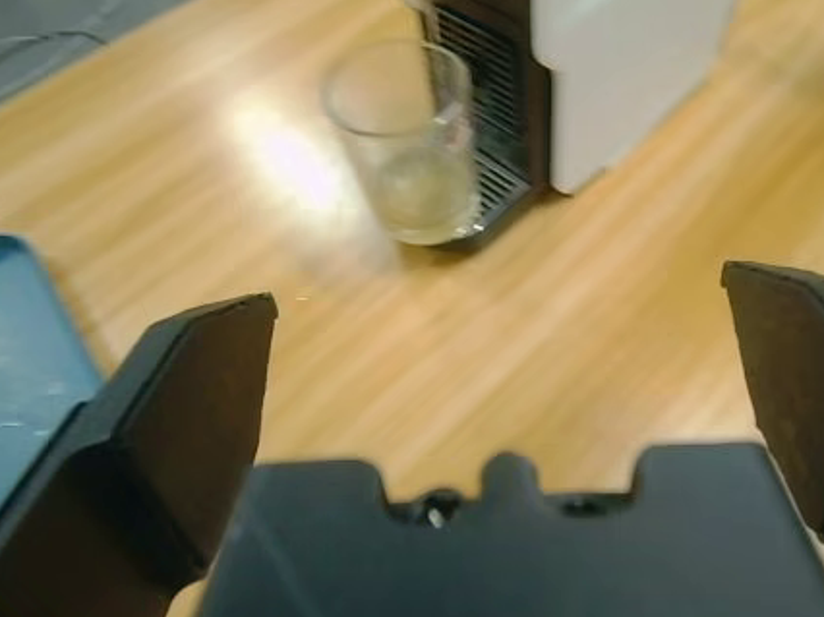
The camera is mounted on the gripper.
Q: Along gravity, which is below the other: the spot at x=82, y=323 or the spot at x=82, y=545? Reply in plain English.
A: Of the spot at x=82, y=323 and the spot at x=82, y=545, the spot at x=82, y=323 is lower.
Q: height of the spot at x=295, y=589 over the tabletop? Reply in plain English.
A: The spot at x=295, y=589 is 23.8 cm above the tabletop.
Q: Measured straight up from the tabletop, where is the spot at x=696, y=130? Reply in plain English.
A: Measured up from the tabletop, the spot at x=696, y=130 is at 0.0 cm.
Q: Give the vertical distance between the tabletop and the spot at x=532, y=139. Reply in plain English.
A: Relative to the tabletop, the height of the spot at x=532, y=139 is 5.8 cm.
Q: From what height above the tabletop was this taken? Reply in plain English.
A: The lens's height over the tabletop is 29.0 cm.
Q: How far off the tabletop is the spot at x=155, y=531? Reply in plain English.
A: Relative to the tabletop, the height of the spot at x=155, y=531 is 20.9 cm.
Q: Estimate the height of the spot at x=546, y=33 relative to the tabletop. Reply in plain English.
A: The spot at x=546, y=33 is 12.5 cm above the tabletop.
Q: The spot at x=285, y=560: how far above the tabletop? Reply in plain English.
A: The spot at x=285, y=560 is 23.7 cm above the tabletop.
